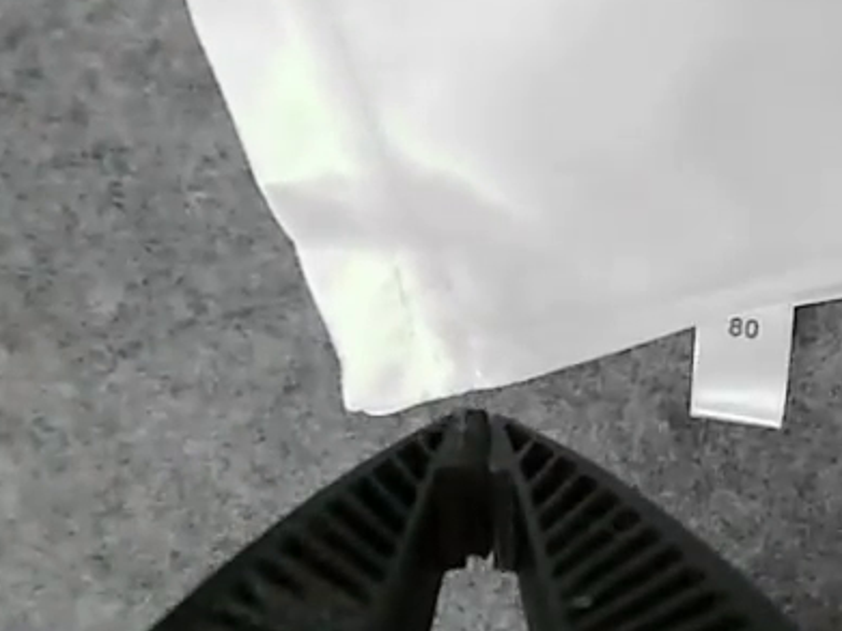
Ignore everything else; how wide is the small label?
0.6 inches
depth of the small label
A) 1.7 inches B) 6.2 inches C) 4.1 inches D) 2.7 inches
B)
